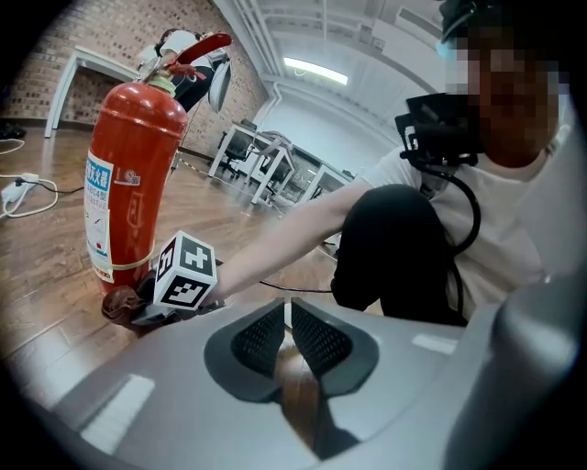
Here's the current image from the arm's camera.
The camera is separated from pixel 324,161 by 269 cm.
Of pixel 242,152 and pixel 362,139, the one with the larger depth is pixel 362,139.
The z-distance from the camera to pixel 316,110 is 241 cm.
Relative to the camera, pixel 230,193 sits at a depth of 117 cm.
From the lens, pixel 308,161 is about 283 cm away.
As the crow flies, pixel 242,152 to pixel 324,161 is 167 cm.
